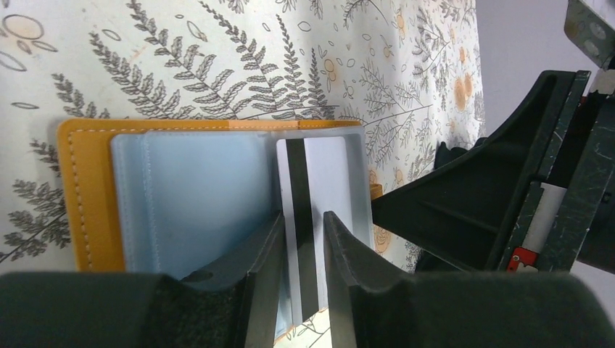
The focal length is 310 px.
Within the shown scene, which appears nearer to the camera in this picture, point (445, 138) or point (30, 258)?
point (30, 258)

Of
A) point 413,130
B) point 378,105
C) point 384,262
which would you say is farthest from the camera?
point 413,130

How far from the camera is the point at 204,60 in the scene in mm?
128

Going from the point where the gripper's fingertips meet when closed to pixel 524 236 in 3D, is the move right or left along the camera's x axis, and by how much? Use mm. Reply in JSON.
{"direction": "right", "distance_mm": 93}

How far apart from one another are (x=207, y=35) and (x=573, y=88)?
15.5 cm

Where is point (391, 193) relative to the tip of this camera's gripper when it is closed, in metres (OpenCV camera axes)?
(0.052, -0.009, 0.040)

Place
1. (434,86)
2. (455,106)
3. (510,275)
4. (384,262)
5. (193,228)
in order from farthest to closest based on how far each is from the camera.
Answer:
(455,106) > (434,86) > (193,228) > (384,262) > (510,275)

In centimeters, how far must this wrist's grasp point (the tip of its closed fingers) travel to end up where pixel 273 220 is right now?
2.5

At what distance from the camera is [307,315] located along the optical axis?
151mm

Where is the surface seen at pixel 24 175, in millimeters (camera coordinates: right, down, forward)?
(-80, -1, 86)

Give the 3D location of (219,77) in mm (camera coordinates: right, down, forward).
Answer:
(-38, -43, 133)

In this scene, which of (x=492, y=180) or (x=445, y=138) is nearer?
(x=492, y=180)

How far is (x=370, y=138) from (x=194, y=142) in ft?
0.45

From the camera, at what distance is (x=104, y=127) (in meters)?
0.10

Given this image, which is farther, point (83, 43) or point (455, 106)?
point (455, 106)

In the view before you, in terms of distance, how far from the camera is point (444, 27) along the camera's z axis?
34.3cm

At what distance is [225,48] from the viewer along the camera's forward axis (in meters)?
0.14

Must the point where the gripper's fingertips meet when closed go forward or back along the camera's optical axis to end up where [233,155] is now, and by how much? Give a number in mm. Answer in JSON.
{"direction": "back", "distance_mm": 23}

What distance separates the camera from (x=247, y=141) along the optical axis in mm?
132

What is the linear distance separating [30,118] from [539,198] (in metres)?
0.18

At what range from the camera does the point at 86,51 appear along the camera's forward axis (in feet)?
0.32

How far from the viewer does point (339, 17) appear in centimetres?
19.8

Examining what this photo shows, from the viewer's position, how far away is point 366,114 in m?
0.22

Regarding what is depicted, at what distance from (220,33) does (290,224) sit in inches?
3.49

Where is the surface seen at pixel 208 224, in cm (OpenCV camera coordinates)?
(-3.8, 1.8, 11.8)

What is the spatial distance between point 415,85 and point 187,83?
0.715 feet

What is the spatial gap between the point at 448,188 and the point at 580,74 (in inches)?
2.89
